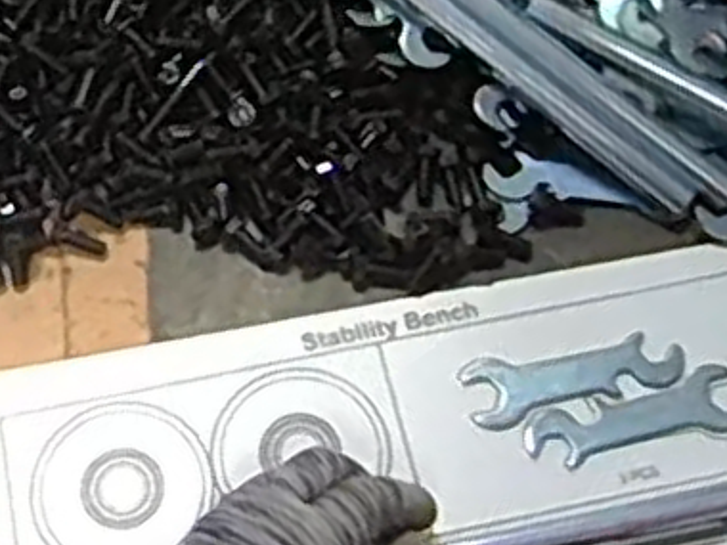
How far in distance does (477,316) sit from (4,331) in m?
0.21

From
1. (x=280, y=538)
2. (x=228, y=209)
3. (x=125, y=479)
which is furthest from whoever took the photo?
(x=228, y=209)

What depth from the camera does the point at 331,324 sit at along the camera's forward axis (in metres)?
0.55

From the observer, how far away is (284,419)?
1.708 feet

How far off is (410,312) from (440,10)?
141mm

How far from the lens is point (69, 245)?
21.90 inches

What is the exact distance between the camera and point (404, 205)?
57.5cm

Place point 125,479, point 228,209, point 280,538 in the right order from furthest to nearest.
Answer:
point 228,209
point 125,479
point 280,538

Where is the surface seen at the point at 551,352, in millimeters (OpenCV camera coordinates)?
(81, 35, 546)

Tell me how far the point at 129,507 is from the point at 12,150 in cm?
17.1

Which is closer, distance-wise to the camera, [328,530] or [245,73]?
[328,530]

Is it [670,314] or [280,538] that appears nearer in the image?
[280,538]

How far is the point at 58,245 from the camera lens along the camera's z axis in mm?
556

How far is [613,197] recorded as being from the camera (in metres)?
0.59

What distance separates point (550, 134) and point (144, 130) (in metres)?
0.19

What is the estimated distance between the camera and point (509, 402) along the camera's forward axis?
0.53 metres

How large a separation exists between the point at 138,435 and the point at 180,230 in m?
0.10

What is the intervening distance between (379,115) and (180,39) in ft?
0.32

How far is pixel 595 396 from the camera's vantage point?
538mm

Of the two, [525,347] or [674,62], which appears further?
[674,62]

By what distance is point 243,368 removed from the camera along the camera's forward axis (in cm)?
53.1

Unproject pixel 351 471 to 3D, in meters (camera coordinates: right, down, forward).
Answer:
(-0.005, 0.074, 0.461)

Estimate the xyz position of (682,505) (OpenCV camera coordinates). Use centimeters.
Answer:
(13.1, 9.7, 52.1)
